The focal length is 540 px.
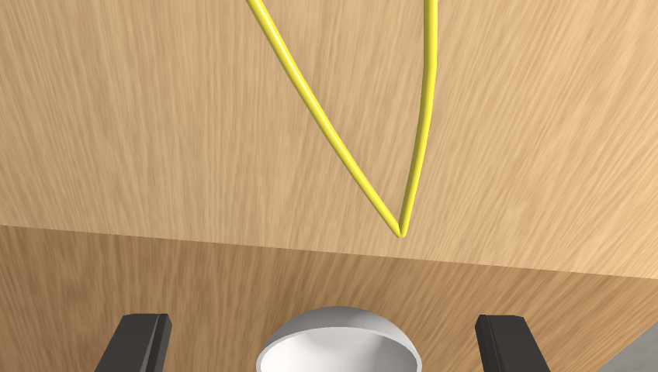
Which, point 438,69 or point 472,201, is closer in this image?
point 438,69

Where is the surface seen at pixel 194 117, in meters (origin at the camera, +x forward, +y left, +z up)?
(0.245, 0.061, 0.031)

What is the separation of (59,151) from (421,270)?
209mm

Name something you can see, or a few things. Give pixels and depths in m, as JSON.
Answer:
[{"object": "bowl", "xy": [338, 344], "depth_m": 0.382}]

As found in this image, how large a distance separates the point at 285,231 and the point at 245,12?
0.13 metres

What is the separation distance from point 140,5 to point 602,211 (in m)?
0.25

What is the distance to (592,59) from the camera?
222mm

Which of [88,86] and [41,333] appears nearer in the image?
[88,86]

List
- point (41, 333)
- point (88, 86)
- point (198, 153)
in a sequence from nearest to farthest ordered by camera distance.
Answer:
point (88, 86)
point (198, 153)
point (41, 333)

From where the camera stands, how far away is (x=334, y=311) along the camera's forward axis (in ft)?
1.08

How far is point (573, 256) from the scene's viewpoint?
1.034 feet

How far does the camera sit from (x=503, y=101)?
0.780 ft

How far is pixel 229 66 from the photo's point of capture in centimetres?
22.6

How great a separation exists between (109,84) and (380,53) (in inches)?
4.60

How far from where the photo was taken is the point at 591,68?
22.5 centimetres

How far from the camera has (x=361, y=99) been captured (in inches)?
9.34

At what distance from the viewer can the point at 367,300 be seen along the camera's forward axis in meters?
0.35

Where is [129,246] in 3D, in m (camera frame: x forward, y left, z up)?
(0.312, 0.116, -0.035)
